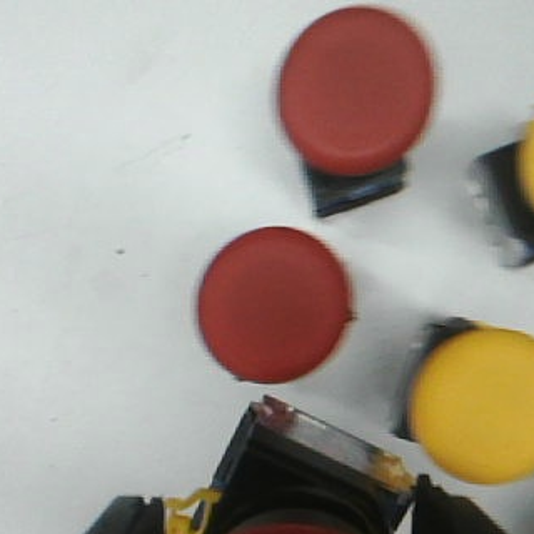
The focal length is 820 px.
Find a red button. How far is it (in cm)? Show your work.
Location: (357, 70)
Edge pixels: (279, 90), (433, 90)
Apparent span = 433 − 279 = 154 px
Actual span ≈ 3.5 cm
Distance = focal length × actual span / apparent span = 820 × 3.5 / 154 = 18.6 cm
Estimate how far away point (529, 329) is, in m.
0.263
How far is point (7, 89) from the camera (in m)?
0.265
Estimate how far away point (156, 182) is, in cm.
26.5
